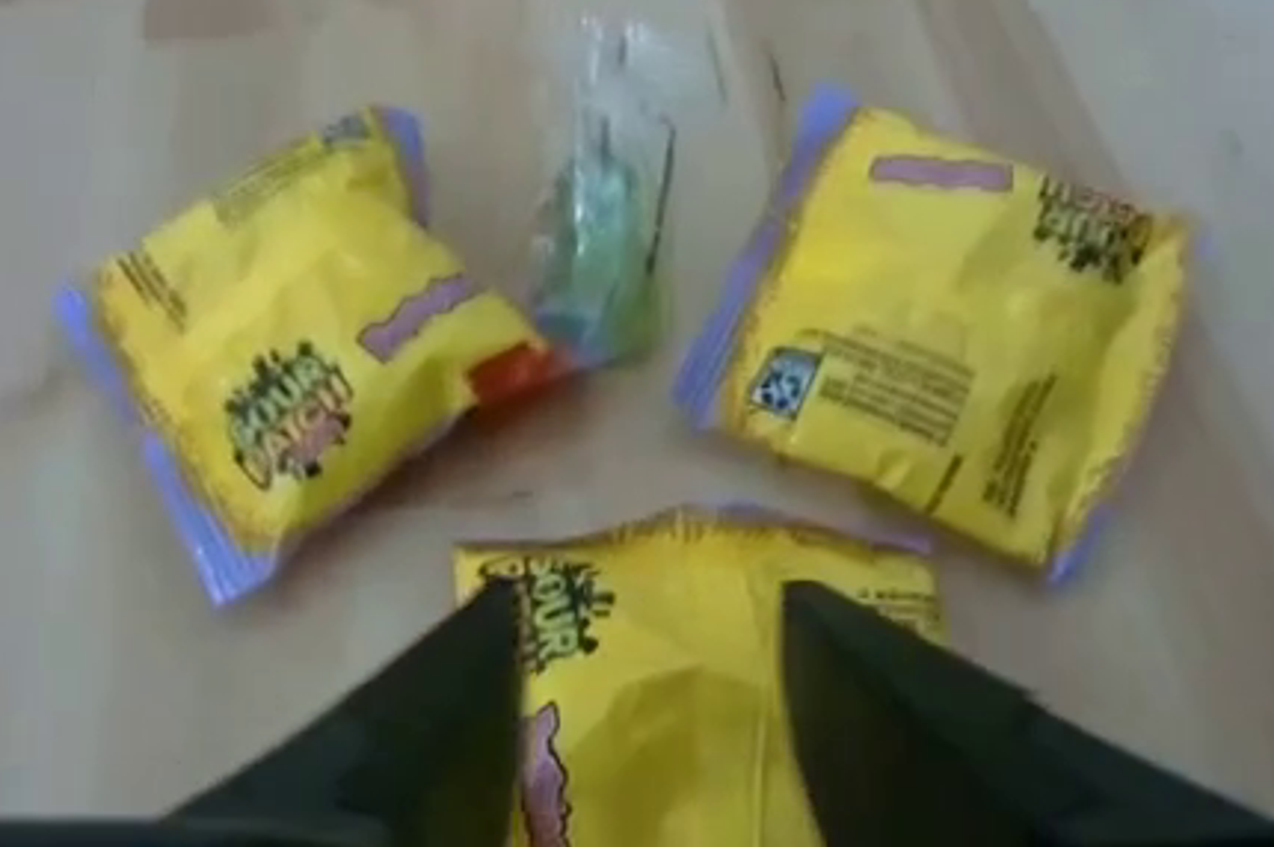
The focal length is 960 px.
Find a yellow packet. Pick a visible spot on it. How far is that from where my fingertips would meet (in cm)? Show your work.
Where the fingertips would meet: at (657, 621), depth ≈ 11.0 cm
Yellow packet: at (931, 350), depth ≈ 16.0 cm
Forward = object depth − fingertip depth = 16.0 − 11.0 = 5.0 cm
Right of the fingertips ≈ 5.1 cm
Down from the fingertips ≈ -3.6 cm
Distance = √(forward² + right² + down²) = √(5.0² + 5.1² + (-3.6)²) = 8.0 cm
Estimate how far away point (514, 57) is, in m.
0.215
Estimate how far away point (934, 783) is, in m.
0.070
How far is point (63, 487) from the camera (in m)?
0.168
